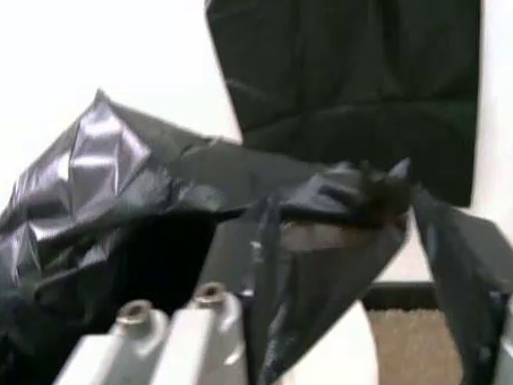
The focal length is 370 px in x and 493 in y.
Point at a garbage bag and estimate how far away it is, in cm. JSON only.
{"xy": [348, 41], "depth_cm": 41.5}
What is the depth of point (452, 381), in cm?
57.8
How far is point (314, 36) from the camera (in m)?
0.420
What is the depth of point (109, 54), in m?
0.524
